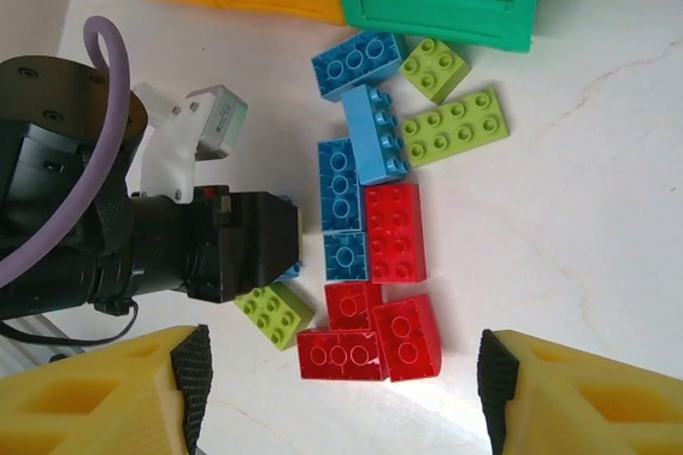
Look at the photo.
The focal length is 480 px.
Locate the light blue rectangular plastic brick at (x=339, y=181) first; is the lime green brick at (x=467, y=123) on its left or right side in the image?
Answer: right
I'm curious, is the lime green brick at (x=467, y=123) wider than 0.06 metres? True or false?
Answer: False
